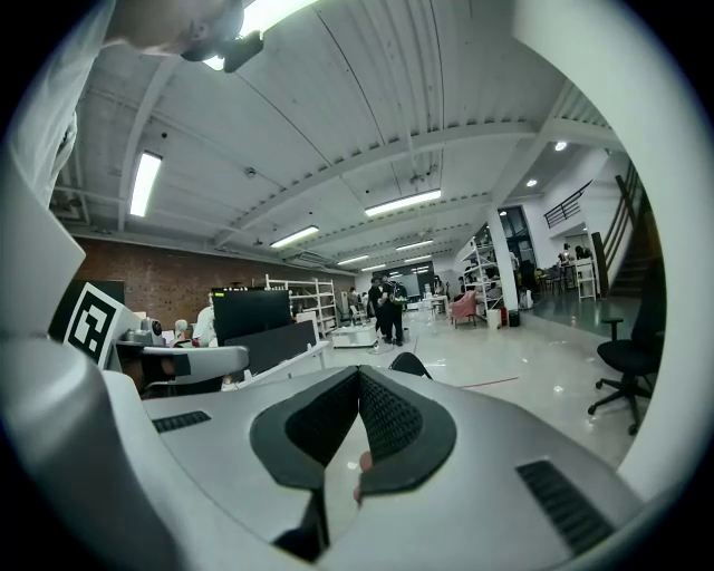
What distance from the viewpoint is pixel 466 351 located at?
2394 mm

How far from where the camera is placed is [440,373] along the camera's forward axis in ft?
6.44

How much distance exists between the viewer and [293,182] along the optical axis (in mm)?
2138

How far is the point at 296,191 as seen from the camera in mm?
2129

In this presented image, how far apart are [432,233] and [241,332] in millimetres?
5242

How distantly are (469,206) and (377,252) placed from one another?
9.132ft

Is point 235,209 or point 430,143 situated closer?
point 430,143

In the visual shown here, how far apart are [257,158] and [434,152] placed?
2276mm

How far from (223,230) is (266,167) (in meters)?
2.05

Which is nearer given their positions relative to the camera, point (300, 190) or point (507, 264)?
point (300, 190)

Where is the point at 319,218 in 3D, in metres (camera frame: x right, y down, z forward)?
(-0.860, -1.383, 3.358)

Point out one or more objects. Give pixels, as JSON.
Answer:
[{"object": "brick wall", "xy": [145, 284]}]

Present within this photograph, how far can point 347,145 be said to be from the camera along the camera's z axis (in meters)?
1.67

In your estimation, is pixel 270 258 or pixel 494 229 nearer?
pixel 494 229

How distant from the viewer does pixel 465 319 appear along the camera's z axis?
4549 millimetres

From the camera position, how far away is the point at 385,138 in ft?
5.30

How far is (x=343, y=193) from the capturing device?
2.65 metres

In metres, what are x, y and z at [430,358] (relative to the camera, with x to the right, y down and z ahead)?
(1.130, 1.219, 2.515)
